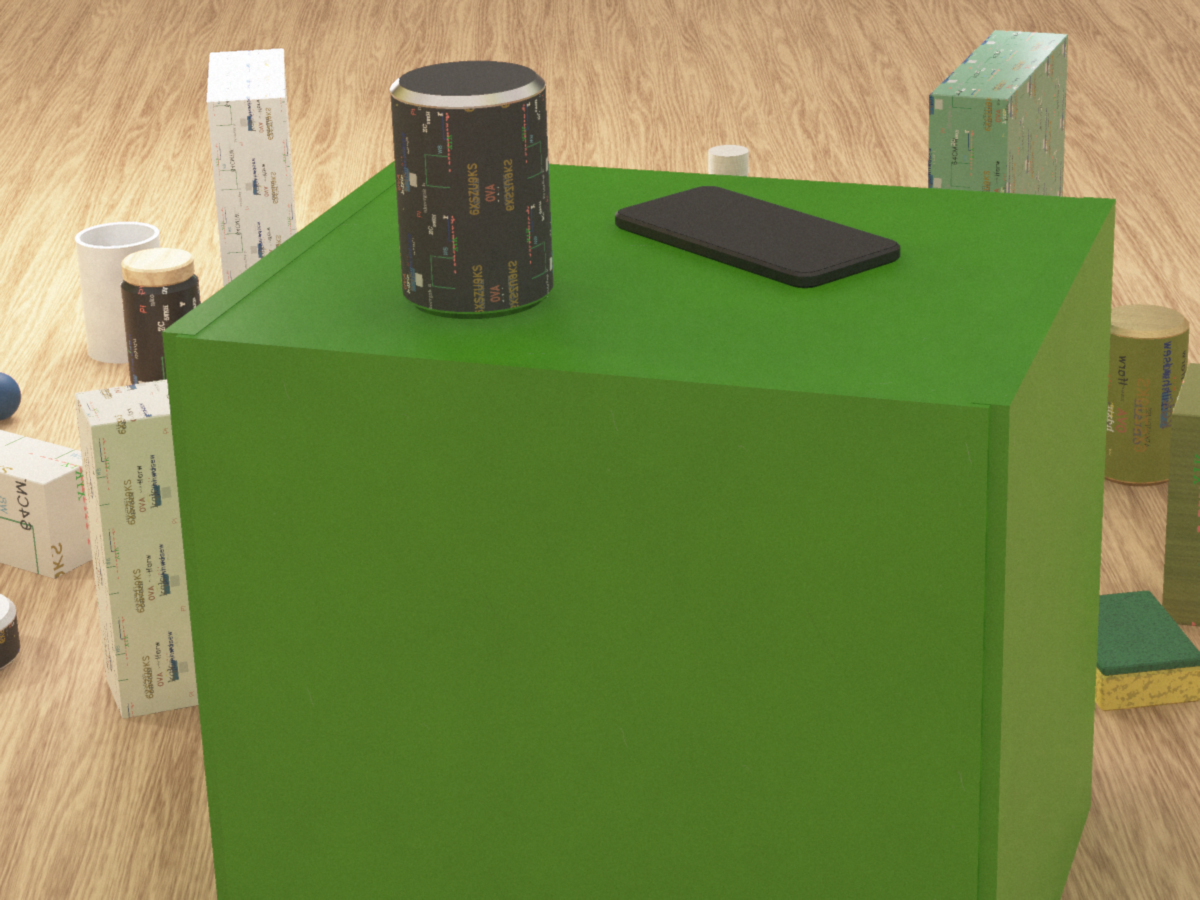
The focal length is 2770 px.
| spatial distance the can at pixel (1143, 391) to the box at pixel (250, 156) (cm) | 79 |
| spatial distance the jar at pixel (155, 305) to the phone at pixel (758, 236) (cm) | 95 |
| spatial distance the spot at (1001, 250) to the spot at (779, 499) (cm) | 23 |
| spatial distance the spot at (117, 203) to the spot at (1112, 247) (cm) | 152 |
